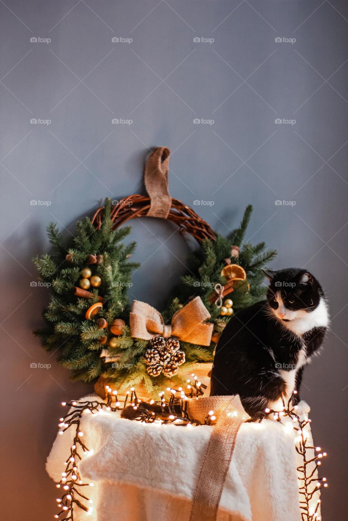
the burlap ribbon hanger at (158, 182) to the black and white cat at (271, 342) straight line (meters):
0.466
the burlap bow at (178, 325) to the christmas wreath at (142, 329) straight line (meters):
0.080
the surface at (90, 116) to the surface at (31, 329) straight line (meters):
0.492
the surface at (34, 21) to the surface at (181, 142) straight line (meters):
0.418
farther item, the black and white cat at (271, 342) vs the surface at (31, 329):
surface at (31, 329)
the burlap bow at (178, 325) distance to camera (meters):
1.236
